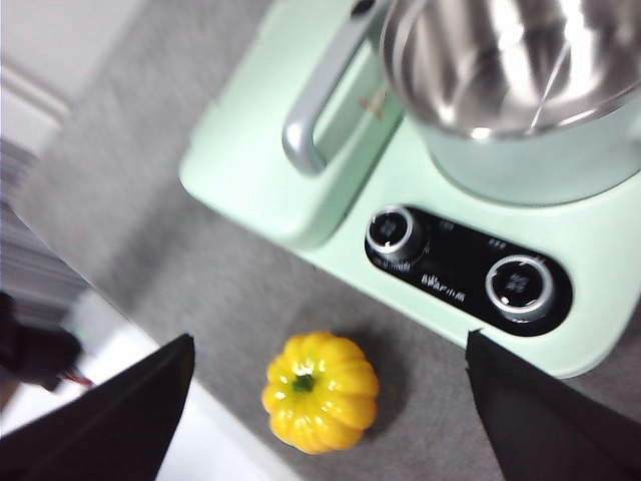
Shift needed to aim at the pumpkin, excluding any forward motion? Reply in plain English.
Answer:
Approximately 0.6 cm left and 13.2 cm down.
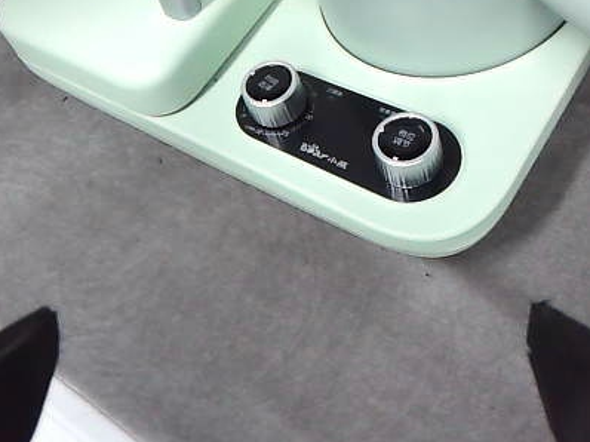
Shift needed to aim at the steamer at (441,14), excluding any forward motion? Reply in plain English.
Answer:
Approximately 7.2 cm right and 2.4 cm up.
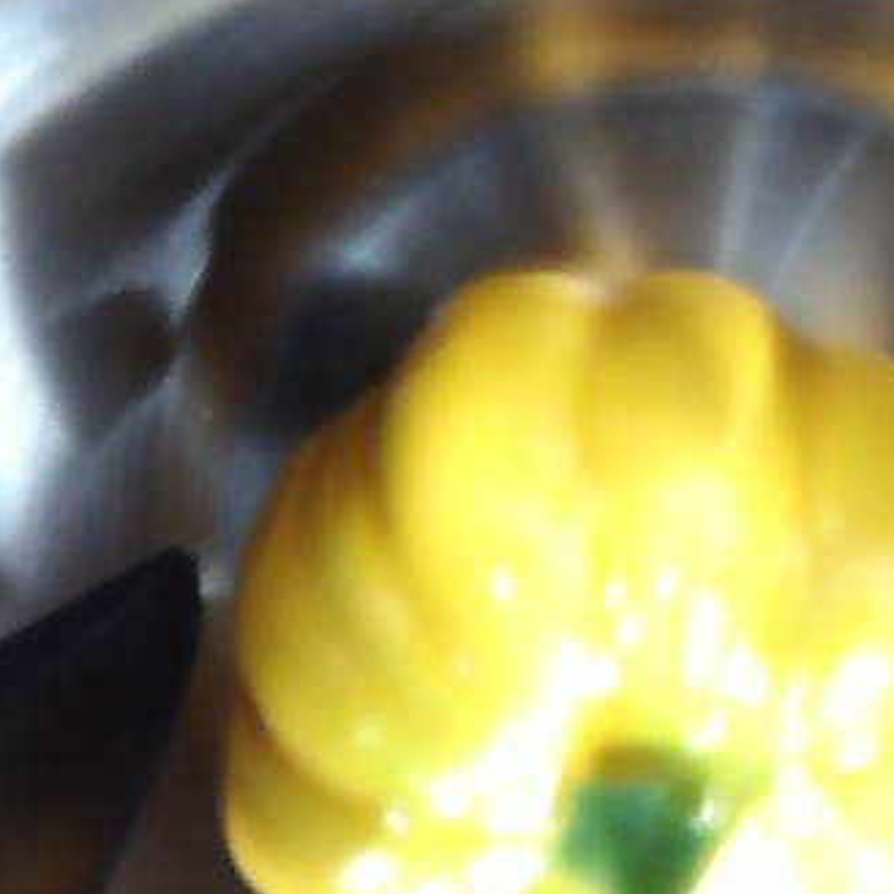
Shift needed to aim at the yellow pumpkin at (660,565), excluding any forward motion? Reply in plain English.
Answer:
Approximately 0.1 cm right and 2.1 cm up.
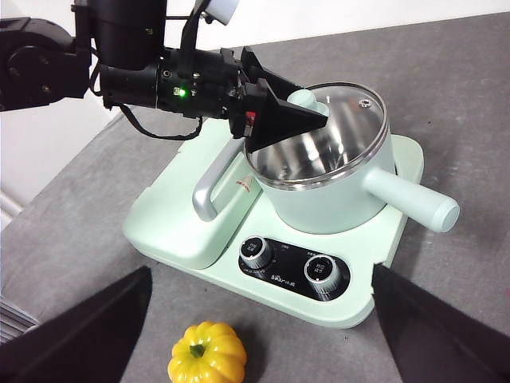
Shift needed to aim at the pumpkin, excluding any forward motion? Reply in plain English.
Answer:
Approximately 5.4 cm left and 21.6 cm down.
